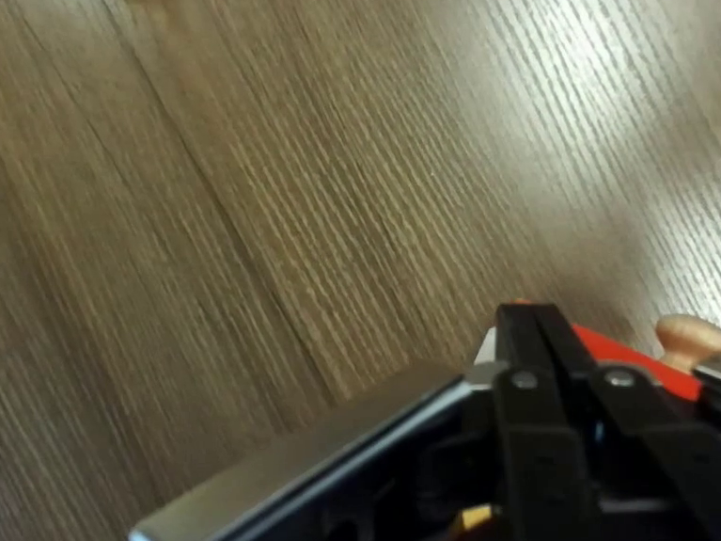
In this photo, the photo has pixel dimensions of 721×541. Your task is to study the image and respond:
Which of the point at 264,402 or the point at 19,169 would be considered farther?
the point at 19,169

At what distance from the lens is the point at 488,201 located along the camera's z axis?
0.909 ft

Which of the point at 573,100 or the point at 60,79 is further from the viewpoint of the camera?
the point at 60,79

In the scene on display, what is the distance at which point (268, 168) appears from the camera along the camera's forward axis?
0.295 metres

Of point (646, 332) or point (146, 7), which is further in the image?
point (146, 7)

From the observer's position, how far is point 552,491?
86 mm

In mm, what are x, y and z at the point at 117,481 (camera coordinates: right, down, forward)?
(-101, 88, 298)

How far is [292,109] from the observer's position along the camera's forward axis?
294 millimetres

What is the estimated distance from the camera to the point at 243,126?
298mm

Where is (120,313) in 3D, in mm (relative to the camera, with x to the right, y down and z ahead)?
(-101, 18, 303)

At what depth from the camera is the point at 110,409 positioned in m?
0.301

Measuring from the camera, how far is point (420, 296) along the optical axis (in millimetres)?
279

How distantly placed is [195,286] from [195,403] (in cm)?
4.9

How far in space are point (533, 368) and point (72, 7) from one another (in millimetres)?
281

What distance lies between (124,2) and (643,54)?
22.1 cm

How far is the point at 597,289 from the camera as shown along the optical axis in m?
0.266

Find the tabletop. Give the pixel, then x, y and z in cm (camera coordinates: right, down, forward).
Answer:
(348, 173), at (-0.5, -4.0, 28.8)

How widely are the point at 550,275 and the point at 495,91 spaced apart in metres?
0.078
